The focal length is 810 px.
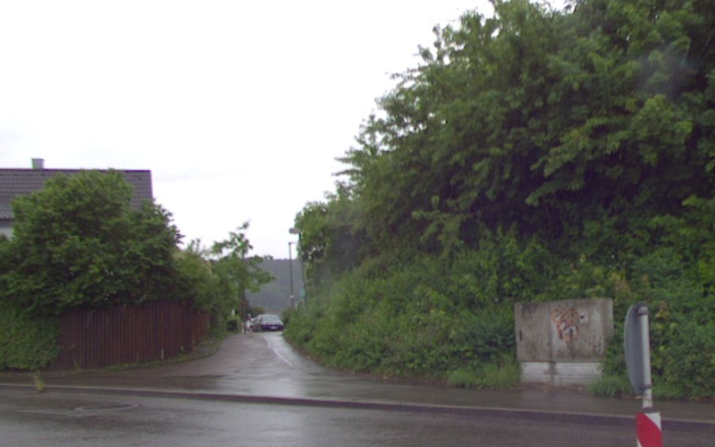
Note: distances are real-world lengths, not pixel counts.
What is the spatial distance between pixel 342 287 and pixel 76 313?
789 cm

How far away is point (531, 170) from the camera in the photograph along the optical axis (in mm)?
17894

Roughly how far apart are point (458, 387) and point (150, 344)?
11487mm

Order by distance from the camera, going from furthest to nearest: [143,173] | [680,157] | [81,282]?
[143,173]
[81,282]
[680,157]

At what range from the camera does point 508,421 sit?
36.8ft

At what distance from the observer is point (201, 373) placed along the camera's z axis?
21.3m

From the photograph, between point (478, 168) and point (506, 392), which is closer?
point (506, 392)

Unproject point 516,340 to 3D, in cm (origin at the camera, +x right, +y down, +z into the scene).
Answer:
(308, 218, 1514)

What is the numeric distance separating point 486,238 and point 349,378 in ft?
15.0

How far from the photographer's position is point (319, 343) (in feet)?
71.8

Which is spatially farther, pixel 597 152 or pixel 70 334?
pixel 70 334

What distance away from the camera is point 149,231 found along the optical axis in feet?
77.7

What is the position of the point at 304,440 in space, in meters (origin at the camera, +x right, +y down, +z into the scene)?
(-0.66, 2.69, 10.22)

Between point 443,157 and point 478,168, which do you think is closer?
point 478,168

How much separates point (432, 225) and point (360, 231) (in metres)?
9.69

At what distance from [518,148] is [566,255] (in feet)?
8.49

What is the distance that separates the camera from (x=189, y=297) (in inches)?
977

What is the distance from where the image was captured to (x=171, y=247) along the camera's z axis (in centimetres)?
2358

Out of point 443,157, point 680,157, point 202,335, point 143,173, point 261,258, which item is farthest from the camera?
point 261,258

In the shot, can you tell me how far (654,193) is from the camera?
52.4 ft

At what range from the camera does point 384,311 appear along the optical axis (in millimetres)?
19571

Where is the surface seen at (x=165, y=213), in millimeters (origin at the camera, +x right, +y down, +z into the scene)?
(-5385, -226, 23953)

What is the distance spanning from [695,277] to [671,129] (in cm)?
272
